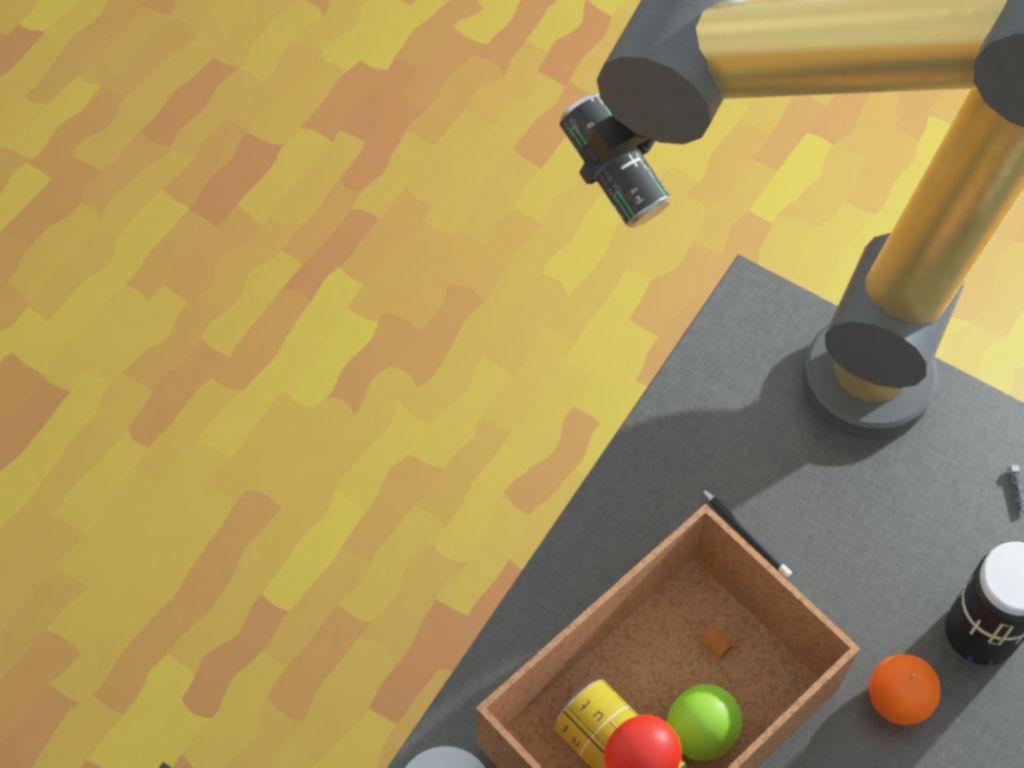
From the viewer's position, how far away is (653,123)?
4.898ft

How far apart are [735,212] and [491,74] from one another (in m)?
0.494

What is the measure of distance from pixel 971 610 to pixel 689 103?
56.6cm

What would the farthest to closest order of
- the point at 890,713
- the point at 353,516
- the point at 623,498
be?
the point at 353,516 → the point at 623,498 → the point at 890,713

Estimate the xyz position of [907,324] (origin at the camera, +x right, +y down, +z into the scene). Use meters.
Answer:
(0.383, -0.058, 1.653)

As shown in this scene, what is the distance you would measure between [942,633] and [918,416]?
234 mm

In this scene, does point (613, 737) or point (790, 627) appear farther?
point (790, 627)

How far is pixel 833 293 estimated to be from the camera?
2.738m

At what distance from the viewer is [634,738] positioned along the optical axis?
5.000 feet

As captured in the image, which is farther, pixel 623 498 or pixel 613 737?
pixel 623 498

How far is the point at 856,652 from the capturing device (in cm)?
158.4

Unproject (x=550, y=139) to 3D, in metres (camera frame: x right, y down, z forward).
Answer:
(0.065, -0.412, 2.880)

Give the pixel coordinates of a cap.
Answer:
(716, 643)

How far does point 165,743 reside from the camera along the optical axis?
7.816 ft

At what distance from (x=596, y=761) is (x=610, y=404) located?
1.088 m

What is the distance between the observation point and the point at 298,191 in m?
2.827

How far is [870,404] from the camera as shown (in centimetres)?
180.3

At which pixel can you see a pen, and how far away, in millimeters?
(748, 535), 1760 millimeters

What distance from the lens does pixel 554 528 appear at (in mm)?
1771
